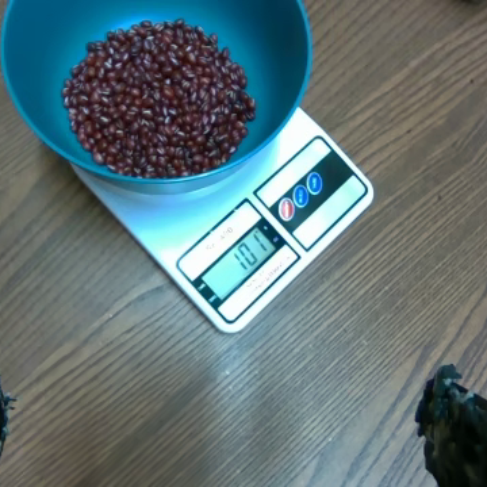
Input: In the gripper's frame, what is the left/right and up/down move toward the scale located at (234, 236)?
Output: The alignment correction needed for the scale located at (234, 236) in the gripper frame is 1.0 cm to the right and 5.3 cm down.
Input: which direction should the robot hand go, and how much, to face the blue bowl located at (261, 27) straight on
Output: Slide 2.7 cm to the right and 7.4 cm up.
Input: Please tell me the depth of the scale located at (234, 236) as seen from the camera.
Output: The camera is 29.7 cm from the scale.
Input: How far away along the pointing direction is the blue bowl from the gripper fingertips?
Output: Roughly 24.5 cm.
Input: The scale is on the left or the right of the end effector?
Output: right
